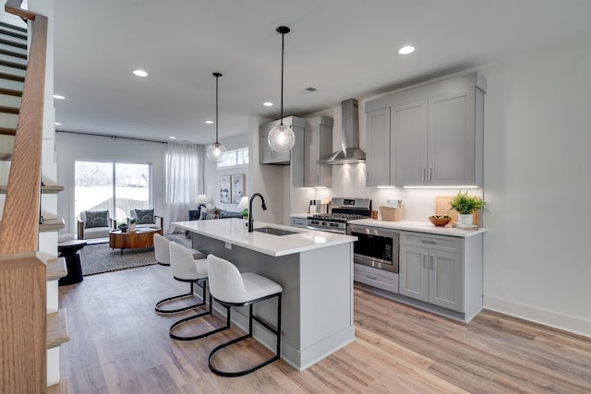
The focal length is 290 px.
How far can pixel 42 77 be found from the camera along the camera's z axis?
1.23 m

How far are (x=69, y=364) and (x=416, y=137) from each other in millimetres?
4090

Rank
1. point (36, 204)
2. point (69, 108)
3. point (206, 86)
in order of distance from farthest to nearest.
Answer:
1. point (69, 108)
2. point (206, 86)
3. point (36, 204)

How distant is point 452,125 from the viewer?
3.31 meters

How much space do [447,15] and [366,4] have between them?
70cm

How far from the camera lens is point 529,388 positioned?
2.00 meters

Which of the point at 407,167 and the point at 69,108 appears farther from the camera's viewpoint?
the point at 69,108

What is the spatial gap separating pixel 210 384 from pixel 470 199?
3034mm

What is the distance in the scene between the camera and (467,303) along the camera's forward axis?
9.89ft

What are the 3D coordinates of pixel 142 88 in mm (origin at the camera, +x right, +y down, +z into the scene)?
(-2144, -1529, 4090)

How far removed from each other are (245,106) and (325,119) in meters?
1.40

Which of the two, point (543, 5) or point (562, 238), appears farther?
point (562, 238)

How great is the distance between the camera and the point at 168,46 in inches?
114

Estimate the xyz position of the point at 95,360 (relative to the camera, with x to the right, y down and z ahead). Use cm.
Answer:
(-161, 131, 234)

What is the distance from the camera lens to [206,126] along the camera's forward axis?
660 cm

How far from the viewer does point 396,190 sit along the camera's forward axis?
4.14 m

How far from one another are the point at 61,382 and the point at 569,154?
4.38m

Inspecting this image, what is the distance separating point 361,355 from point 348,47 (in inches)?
112

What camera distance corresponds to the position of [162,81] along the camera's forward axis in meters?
3.85

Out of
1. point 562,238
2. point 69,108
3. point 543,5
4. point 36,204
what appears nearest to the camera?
point 36,204

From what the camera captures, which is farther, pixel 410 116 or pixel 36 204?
pixel 410 116

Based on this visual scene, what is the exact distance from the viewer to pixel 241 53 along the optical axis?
304cm

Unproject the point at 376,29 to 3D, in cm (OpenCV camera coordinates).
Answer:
(71, -148, 257)
